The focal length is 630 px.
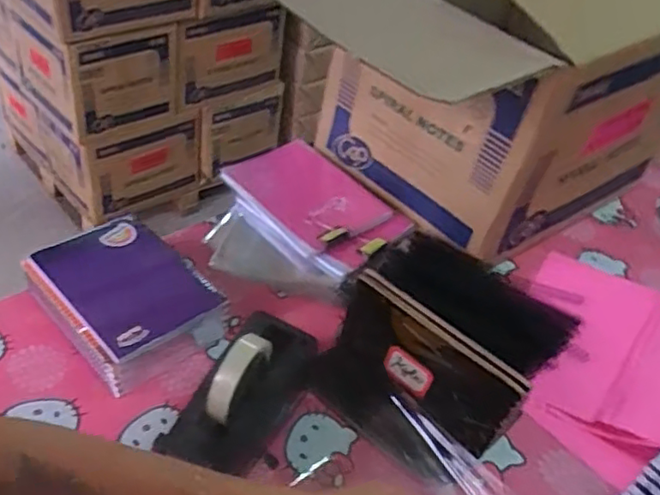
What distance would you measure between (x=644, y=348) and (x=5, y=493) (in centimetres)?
76.5

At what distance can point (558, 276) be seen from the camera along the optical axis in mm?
933

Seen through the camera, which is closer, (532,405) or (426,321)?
(426,321)

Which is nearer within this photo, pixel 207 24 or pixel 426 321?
pixel 426 321

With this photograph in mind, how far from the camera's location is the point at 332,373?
743 millimetres

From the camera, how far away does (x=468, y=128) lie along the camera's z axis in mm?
842

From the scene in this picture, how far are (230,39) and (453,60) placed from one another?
1513mm

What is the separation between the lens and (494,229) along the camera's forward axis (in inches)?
34.50

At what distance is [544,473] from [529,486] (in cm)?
2.8

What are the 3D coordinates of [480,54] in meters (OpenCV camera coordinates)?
(0.155, -0.204, 0.747)

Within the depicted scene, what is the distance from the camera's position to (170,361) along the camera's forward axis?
674 mm

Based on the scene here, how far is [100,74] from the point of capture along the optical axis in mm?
1840

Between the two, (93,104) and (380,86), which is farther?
(93,104)

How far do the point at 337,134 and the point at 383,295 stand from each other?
439mm

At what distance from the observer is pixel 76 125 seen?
189.6 centimetres

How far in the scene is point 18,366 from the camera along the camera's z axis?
0.66m

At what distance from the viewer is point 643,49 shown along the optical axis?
0.81 m

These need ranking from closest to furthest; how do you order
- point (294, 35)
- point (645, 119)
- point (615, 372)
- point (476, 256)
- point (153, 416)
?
1. point (153, 416)
2. point (615, 372)
3. point (476, 256)
4. point (645, 119)
5. point (294, 35)

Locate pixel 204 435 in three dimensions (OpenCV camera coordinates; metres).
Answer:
(-0.117, 0.175, 0.561)

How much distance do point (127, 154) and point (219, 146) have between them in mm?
378

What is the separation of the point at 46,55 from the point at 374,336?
5.030ft

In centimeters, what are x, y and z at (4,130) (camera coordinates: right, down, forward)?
(-138.5, -50.1, 255.6)

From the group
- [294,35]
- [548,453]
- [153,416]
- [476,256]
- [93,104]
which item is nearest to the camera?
[153,416]
